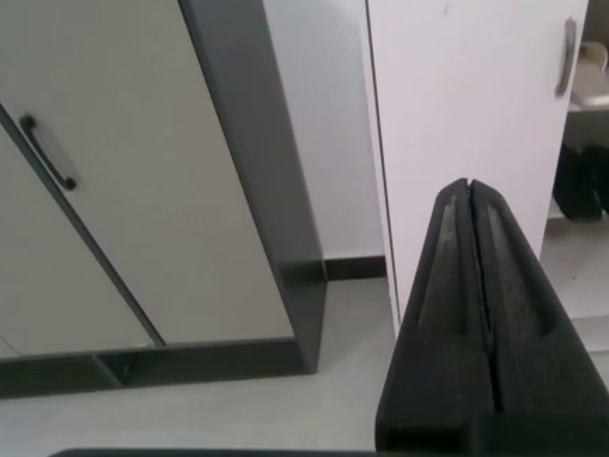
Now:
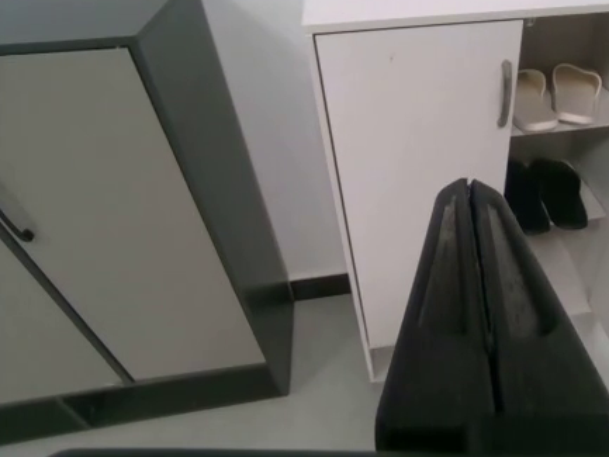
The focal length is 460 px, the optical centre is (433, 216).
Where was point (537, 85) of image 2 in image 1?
[598, 59]
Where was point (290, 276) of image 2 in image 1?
[325, 254]
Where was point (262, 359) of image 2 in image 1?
[291, 334]
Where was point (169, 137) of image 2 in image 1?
[210, 86]
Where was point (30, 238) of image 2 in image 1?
[72, 186]
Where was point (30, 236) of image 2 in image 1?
[72, 185]
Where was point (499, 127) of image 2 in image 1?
[557, 96]
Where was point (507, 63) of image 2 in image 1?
[571, 23]
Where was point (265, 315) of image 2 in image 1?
[297, 291]
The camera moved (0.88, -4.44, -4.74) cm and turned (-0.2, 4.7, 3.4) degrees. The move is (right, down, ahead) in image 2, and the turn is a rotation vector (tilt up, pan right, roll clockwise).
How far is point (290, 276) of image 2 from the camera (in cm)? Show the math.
Same point in image 1: (325, 254)
Lens distortion: small
Corrected for the turn = (325, 254) rotated by (0.2, -4.7, -3.4) degrees = (287, 261)
Parallax in y = 261 - 276 = -15 px
Pixels from centre = 261 - 216 = 45 px
Depth = (focal length * move down - pixels from centre * move ahead) / parallax = (460 * (-4.44) - 45 * (-4.74)) / (-15) = (-2042.4 - (-213.3)) / (-15) = -1829.1 / (-15) = 121.9 cm
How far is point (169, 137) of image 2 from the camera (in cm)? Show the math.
Same point in image 1: (210, 86)
Lens distortion: small
Corrected for the turn = (210, 86) rotated by (0.2, -4.7, -3.4) degrees = (153, 94)
Parallax in y = 94 - 137 = -43 px
Pixels from centre = 94 - 216 = -122 px
Depth = (focal length * move down - pixels from centre * move ahead) / parallax = (460 * (-4.44) - (-122) * (-4.74)) / (-43) = (-2042.4 - 578.28) / (-43) = -2620.68 / (-43) = 60.9 cm
